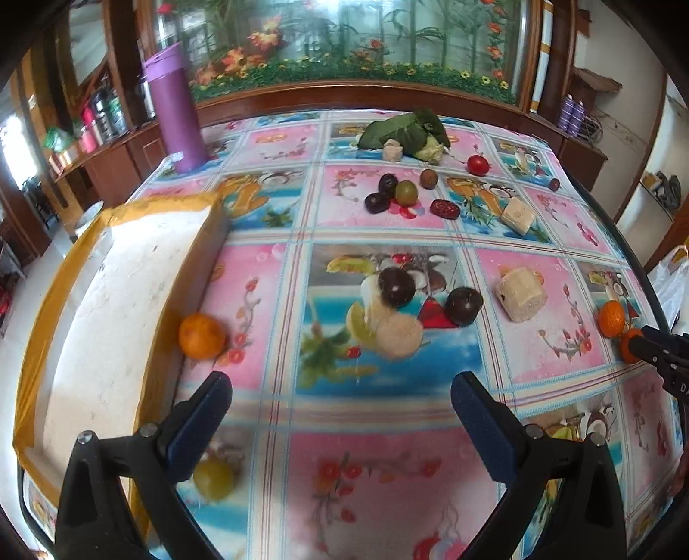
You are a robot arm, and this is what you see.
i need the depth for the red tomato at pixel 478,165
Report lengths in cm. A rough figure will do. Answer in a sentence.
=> The distance between the lens and the red tomato at pixel 478,165 is 29 centimeters.
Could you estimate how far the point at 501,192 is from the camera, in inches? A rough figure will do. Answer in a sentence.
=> The point at 501,192 appears at a camera distance of 11 inches.
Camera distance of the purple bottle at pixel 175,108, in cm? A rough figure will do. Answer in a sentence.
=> The purple bottle at pixel 175,108 is at a depth of 25 centimeters.
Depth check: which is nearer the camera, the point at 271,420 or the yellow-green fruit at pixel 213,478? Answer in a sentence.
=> From the camera's viewpoint, the closer of the point at 271,420 and the yellow-green fruit at pixel 213,478 is the yellow-green fruit at pixel 213,478.
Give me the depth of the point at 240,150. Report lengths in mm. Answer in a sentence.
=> Along the camera's viewing axis, the point at 240,150 is 365 millimeters out.
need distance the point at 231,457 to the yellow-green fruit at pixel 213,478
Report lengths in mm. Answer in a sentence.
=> The actual distance between the point at 231,457 and the yellow-green fruit at pixel 213,478 is close to 23 millimeters.
